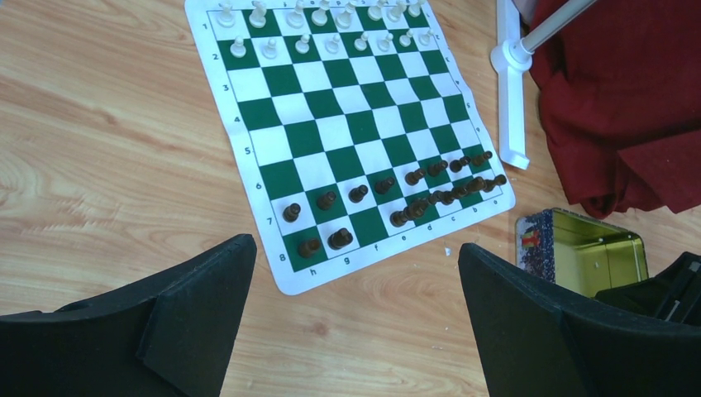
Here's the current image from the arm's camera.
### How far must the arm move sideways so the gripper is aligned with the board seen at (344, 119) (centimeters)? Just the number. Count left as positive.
1.8

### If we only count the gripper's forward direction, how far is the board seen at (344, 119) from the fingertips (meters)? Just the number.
0.253

